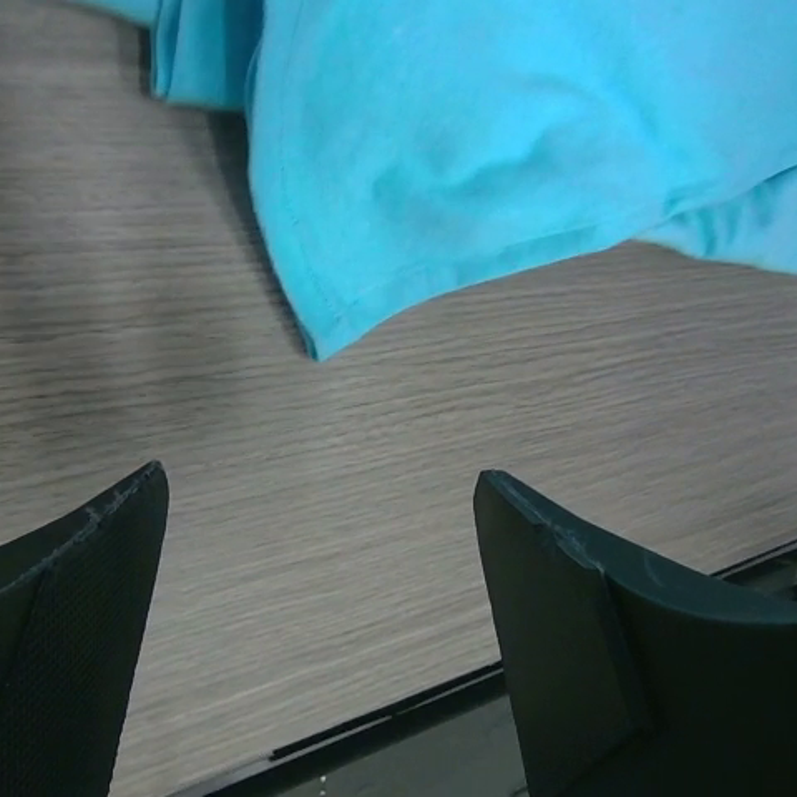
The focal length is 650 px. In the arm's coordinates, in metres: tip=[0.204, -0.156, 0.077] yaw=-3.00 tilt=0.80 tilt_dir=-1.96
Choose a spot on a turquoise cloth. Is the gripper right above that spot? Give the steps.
Turquoise cloth: at (447, 145)
Spot straight below the gripper: (239, 426)
Offset right in the picture ≈ 0.058 m
Offset up in the picture ≈ 0.084 m
Picture right, in the arm's axes = (cos(yaw), sin(yaw)) = (cos(-3.00), sin(-3.00)) = (-0.990, -0.141)
Picture up, in the arm's axes = (-sin(yaw), cos(yaw)) = (0.141, -0.990)
Move = offset right × picture right + offset up × picture up = 0.058 × (-0.990, -0.141) + 0.084 × (0.141, -0.990) = (-0.046, -0.091) m
New position = tip + move = (0.204, -0.156) + (-0.046, -0.091) = (0.158, -0.247) m
Distance to move = √((-0.046)² + (-0.091)²) = 0.102 m
Lined up (within 0.02 m)? 0.102 ≥ 0.02, so no
